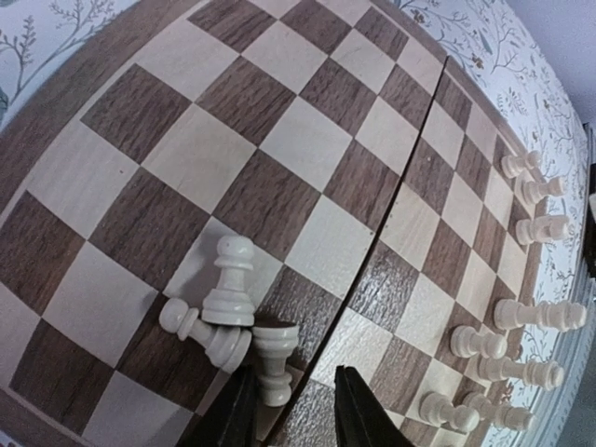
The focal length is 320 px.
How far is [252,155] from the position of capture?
0.370 ft

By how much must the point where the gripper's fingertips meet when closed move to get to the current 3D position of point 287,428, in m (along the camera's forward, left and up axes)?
(0.006, 0.003, -0.025)

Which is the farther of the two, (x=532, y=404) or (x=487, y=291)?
(x=532, y=404)

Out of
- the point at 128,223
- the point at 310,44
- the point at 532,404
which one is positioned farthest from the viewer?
the point at 532,404

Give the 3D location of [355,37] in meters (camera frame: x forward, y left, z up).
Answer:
(0.144, -0.031, 0.093)

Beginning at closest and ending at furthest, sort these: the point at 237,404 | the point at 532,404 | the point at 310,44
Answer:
the point at 237,404 → the point at 310,44 → the point at 532,404

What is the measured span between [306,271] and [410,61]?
0.13m

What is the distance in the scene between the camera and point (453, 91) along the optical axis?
0.17 metres

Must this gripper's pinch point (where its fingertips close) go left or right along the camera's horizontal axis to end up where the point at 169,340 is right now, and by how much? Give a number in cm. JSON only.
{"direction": "left", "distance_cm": 4.1}

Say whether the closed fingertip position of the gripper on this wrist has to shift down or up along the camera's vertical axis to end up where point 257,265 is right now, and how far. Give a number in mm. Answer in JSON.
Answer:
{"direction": "up", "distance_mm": 36}

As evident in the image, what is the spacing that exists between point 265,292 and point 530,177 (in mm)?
216

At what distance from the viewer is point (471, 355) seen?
0.13 metres

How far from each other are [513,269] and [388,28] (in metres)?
0.17

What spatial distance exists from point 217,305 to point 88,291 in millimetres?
43

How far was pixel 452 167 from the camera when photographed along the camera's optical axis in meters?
0.15

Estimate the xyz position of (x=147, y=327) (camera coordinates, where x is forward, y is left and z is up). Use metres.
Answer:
(0.090, 0.047, -0.034)

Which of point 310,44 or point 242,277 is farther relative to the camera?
point 310,44

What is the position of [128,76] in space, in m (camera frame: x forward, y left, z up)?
(0.099, 0.062, 0.053)

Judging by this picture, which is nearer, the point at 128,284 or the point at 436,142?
the point at 128,284

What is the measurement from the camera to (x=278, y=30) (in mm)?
127

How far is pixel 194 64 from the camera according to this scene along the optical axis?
0.11m

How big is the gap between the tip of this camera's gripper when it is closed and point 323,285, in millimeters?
36

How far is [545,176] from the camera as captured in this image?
25.8 cm

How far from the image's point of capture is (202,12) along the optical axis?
11.4cm

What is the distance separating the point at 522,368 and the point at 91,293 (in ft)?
0.62

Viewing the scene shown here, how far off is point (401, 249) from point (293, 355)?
63 mm

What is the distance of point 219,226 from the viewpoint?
104 mm
